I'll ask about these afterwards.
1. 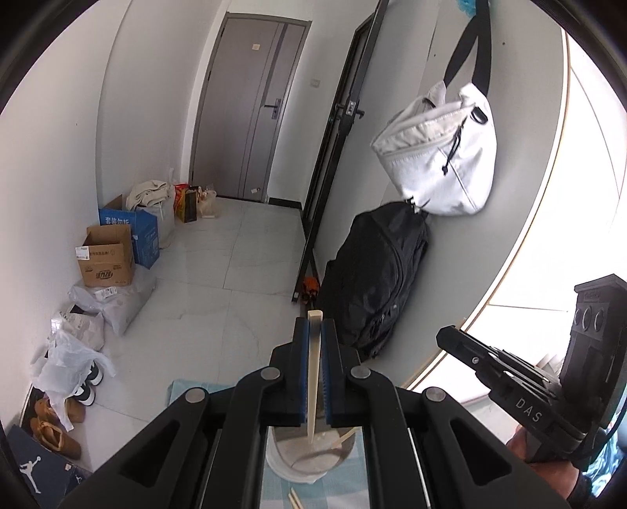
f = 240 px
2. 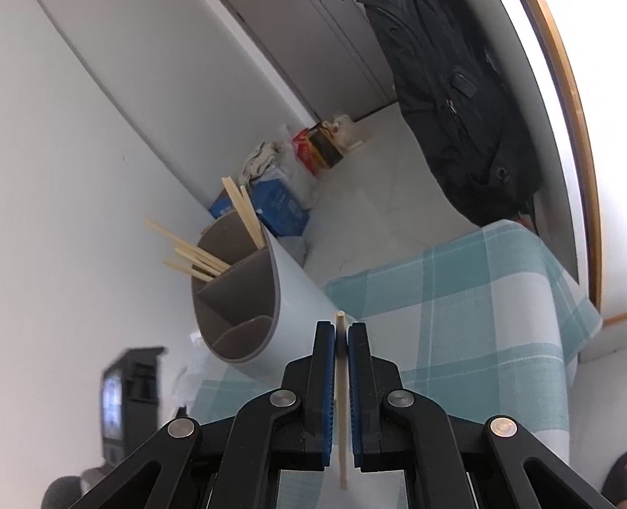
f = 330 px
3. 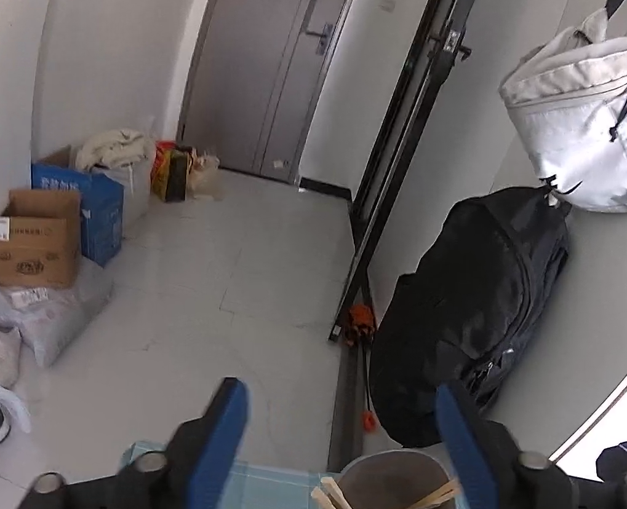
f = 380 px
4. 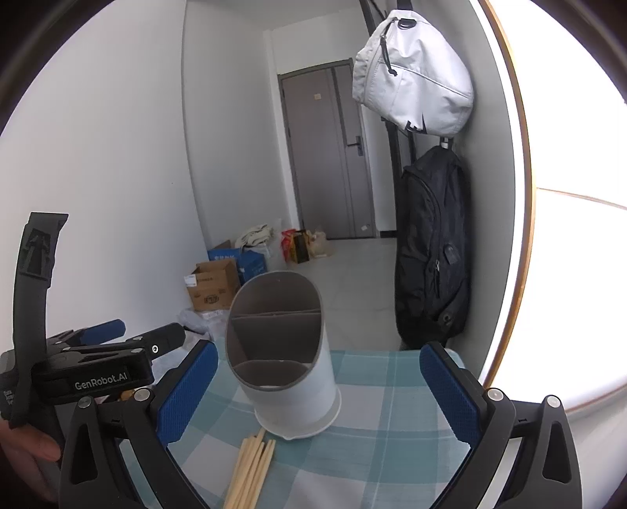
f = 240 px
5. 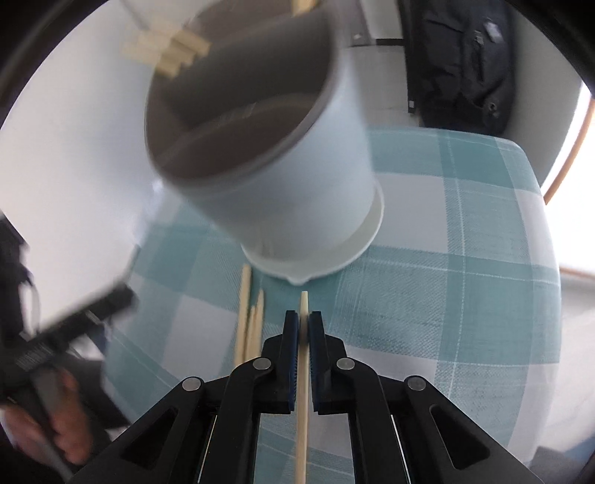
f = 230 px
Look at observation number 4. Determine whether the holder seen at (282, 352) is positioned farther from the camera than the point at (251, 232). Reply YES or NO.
NO
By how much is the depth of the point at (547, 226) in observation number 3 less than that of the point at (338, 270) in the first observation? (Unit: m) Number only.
0.194
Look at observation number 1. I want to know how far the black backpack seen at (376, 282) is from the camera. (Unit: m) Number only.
0.502
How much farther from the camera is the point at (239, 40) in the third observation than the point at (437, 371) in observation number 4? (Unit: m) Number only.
1.998
